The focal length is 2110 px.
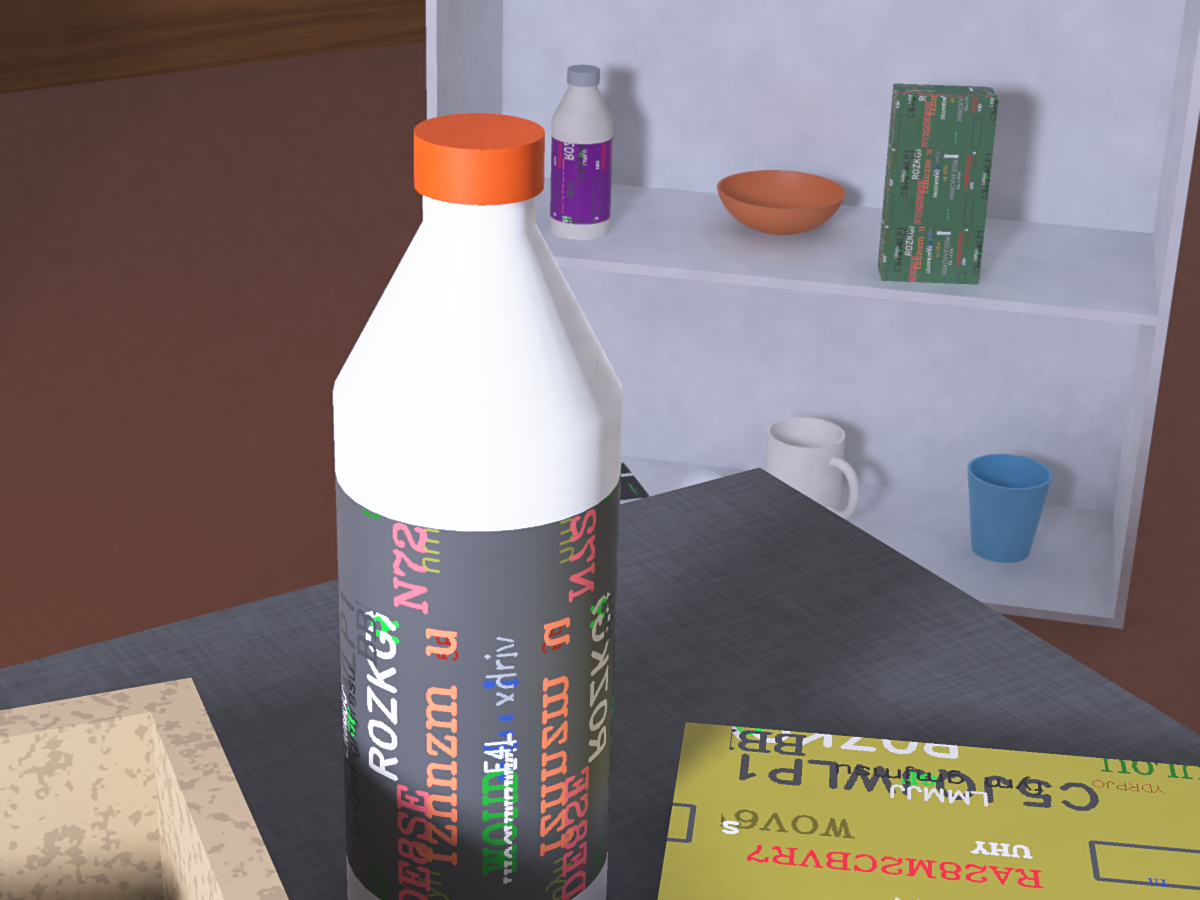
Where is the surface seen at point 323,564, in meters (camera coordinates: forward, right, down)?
(2.032, -0.266, 0.110)

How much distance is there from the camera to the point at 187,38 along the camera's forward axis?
3.667 meters

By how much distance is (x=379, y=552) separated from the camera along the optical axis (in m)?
0.498

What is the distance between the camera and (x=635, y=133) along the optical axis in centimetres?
210.8

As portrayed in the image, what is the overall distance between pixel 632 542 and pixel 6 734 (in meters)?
0.305

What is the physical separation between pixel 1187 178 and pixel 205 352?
1.217 meters

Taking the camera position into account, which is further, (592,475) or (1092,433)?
(1092,433)

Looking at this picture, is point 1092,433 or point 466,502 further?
point 1092,433

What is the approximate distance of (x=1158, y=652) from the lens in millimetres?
1920

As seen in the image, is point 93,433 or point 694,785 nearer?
point 694,785

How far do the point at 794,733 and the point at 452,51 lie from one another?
1.408m

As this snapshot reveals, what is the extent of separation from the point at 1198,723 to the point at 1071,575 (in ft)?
0.840

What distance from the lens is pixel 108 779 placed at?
51.0 cm

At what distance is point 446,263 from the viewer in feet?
1.579

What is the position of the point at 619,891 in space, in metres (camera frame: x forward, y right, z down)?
(0.571, 0.005, 0.119)

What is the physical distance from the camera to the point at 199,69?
3.699 metres

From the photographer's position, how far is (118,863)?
0.521 m
